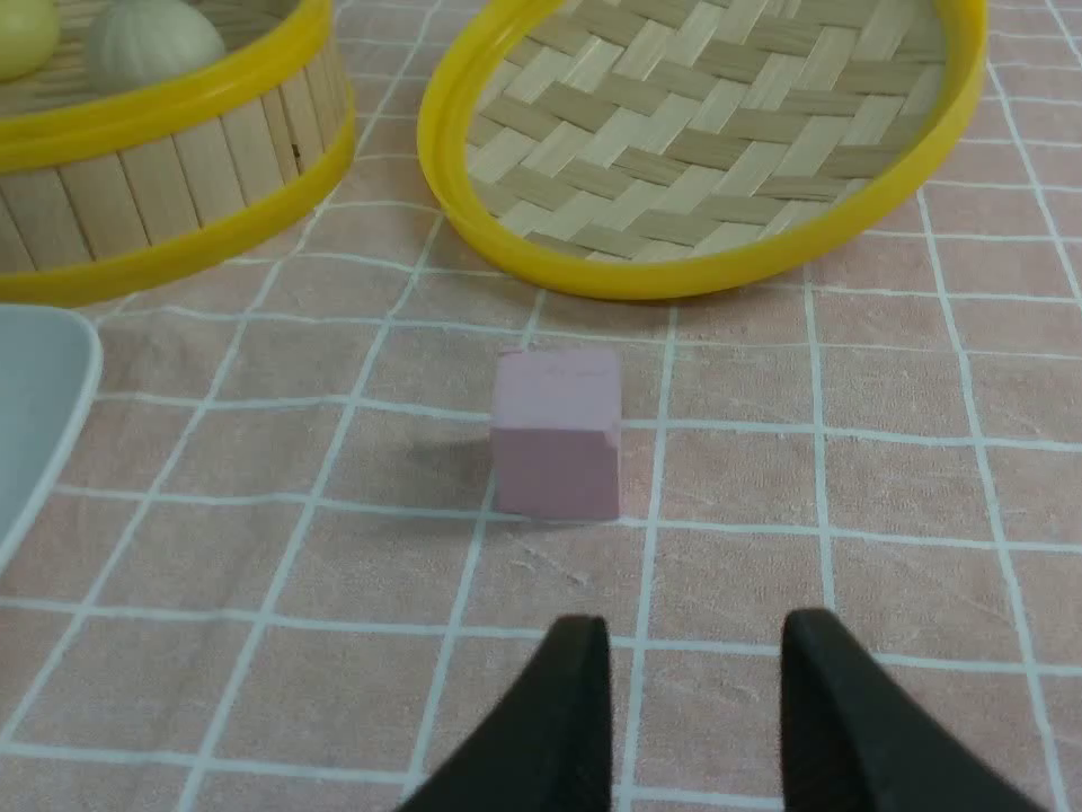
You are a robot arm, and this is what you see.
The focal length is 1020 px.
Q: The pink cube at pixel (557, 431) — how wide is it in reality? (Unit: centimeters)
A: About 3.4 centimeters.
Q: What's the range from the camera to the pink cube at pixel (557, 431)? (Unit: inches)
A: About 10.3 inches.
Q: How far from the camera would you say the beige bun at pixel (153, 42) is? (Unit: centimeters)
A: About 37.5 centimeters.
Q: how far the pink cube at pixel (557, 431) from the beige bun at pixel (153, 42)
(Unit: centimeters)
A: About 24.0 centimeters.
